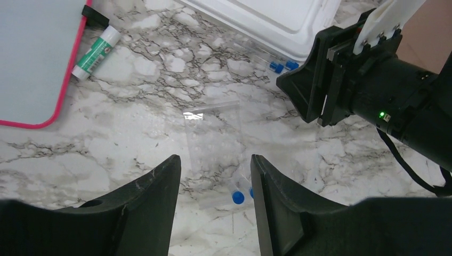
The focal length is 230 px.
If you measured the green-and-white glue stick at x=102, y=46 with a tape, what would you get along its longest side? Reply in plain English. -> Best guess, 8.0 cm.
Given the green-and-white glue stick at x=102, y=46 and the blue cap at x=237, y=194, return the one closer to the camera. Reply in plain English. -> Closer: the blue cap
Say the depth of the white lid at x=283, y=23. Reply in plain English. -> 33.6 cm or so.
